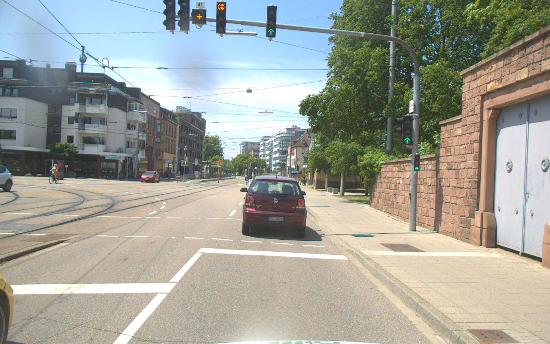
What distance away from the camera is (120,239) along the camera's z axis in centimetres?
1042

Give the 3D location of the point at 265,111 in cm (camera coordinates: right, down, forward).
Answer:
(-165, -673, 5678)

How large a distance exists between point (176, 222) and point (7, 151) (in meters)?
57.4

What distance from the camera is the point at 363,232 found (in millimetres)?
12991

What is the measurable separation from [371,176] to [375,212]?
8.80 ft

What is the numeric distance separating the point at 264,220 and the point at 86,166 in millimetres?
63951

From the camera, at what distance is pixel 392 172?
18.2 m

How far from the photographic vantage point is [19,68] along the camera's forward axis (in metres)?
66.1

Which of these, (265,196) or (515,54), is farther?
(265,196)

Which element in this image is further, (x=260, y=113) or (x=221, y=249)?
(x=260, y=113)

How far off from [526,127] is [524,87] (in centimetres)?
78

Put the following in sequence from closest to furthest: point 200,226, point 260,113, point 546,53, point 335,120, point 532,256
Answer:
point 546,53 < point 532,256 < point 200,226 < point 335,120 < point 260,113

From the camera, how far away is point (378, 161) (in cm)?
2005

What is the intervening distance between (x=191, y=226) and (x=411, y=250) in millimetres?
6322

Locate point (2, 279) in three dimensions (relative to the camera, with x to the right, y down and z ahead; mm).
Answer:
(-2211, 836, 3686)

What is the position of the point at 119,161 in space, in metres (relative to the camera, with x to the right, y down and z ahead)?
(-24.56, -1.18, 71.00)

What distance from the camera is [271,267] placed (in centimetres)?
774

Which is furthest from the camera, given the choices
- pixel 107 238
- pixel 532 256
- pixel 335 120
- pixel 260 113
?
pixel 260 113

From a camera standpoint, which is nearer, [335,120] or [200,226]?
[200,226]

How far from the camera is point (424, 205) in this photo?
14362 mm

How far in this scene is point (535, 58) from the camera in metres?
8.34

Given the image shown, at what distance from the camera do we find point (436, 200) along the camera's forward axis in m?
13.3

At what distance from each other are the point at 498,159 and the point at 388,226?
488 centimetres
